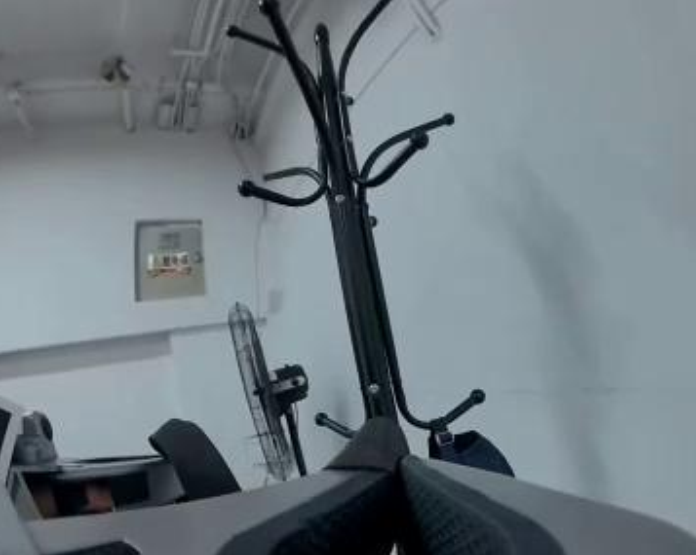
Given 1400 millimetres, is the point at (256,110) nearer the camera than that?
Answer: No
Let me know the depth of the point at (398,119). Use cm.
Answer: 102.3 centimetres
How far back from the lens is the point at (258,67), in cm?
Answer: 219.3 centimetres
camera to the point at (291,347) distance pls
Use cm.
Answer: 207.8 centimetres
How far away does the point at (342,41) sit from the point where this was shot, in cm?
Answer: 141.4 centimetres
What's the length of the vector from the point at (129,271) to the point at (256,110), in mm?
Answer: 1744 millimetres
